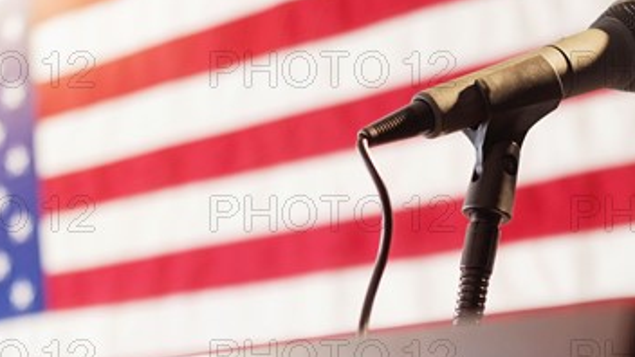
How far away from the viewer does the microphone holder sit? Approx. 86.1 cm
